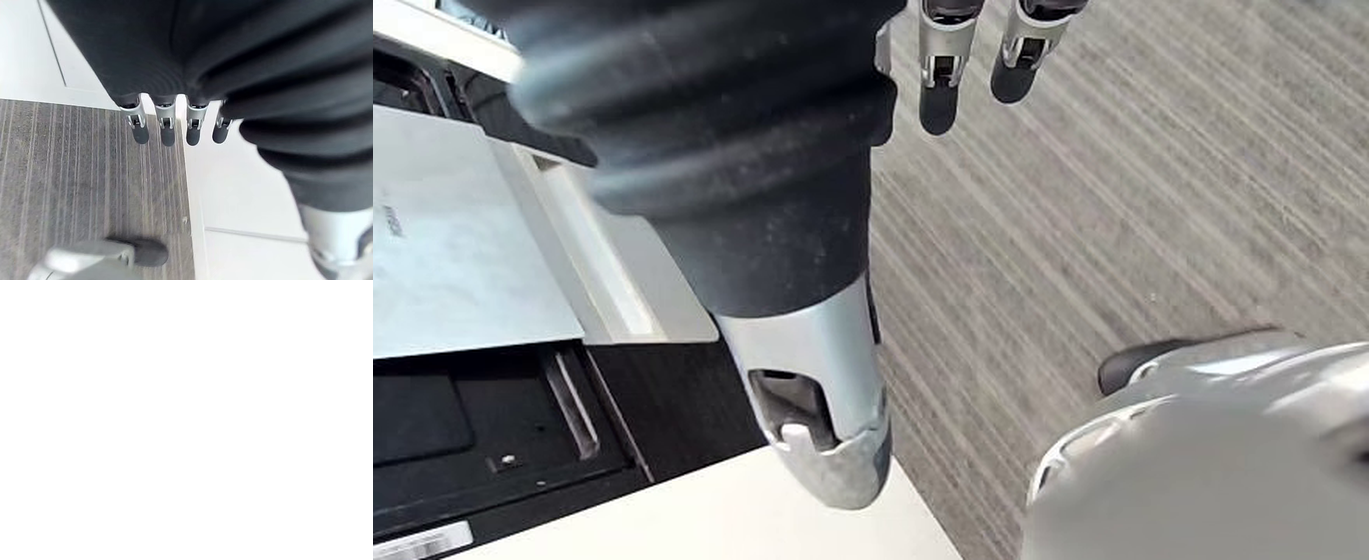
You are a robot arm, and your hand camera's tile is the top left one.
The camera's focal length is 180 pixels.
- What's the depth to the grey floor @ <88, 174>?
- 54 centimetres
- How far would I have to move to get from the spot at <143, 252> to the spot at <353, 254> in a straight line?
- 56 centimetres
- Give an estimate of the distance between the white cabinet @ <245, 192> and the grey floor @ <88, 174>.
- 47 centimetres
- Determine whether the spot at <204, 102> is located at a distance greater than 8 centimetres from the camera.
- yes
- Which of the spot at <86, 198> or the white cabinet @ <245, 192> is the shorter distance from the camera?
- the white cabinet @ <245, 192>
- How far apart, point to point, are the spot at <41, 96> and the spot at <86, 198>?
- 32 centimetres
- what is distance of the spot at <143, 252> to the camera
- 54 centimetres
